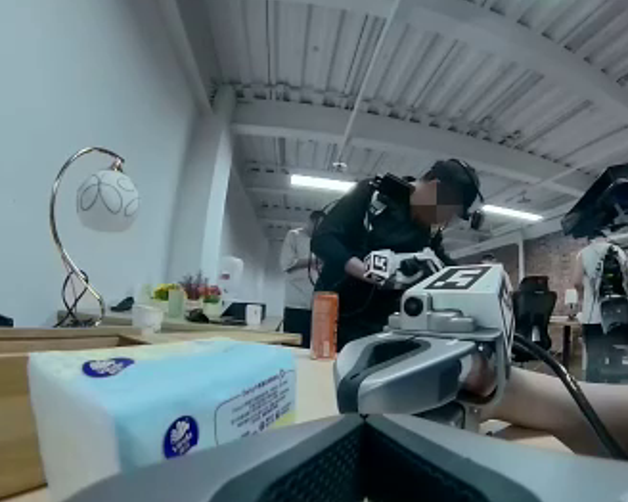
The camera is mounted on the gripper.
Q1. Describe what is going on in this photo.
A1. In a large indoor room with a white beamed ceiling, a person in dark clothing and a cap leans forward while holding a device with a black-and-white marker on it. Close to the camera are a light blue plastic-wrapped package, an orange can and another marked gripper device beside someone's arm. Other people, a lamp, flowers and cups can be seen farther back.

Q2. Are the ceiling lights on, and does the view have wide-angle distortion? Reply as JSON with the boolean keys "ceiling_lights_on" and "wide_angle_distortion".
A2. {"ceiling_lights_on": true, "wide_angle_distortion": true}

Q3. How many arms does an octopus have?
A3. An octopus has eight arms.

Q4. So how far is the tissue pack located at x=165, y=405 from pixel x=556, y=209, in feet? A rough figure will do. Digits only.
A4. 19

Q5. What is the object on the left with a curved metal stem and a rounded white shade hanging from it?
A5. It is a lamp.

Q6. How far away from the viewer does pixel x=523, y=255 sit, in feet? A rough figure will do. Digits only.
A6. 14

Q7. How far back from the lens is pixel x=188, y=144, in feet? A rough figure will do. Digits only.
A7. 8

